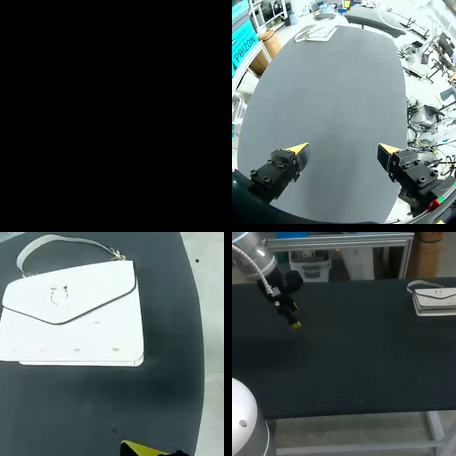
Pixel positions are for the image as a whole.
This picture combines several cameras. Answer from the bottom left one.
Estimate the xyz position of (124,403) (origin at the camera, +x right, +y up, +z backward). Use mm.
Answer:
(20, -80, -262)

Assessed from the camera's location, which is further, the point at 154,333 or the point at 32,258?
the point at 32,258

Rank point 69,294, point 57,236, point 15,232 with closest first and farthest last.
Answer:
1. point 69,294
2. point 57,236
3. point 15,232

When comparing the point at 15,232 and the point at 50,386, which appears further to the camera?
the point at 15,232

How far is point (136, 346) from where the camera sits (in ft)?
0.69

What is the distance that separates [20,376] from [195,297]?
30.7 cm

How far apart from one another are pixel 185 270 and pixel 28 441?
1.225 feet

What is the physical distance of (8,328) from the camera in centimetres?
24.4

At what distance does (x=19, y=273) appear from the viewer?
0.33 m

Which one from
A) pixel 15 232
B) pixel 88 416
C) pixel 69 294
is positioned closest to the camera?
pixel 69 294

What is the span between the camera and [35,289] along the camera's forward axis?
24.7 cm

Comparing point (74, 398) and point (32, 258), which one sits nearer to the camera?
point (74, 398)

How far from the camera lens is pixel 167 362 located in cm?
26.0

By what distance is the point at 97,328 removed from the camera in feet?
0.73

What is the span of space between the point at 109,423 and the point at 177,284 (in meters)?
0.22

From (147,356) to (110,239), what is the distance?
197mm

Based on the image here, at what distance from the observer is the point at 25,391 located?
0.954 ft

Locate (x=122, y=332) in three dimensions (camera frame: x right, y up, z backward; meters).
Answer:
(0.012, 0.013, -0.216)

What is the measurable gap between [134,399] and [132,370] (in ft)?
0.13

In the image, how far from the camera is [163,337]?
0.27m

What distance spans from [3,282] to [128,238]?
0.819ft

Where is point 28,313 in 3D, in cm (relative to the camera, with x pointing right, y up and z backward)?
(-10.8, 4.2, -24.1)

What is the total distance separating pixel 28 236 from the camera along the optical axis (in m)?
0.34
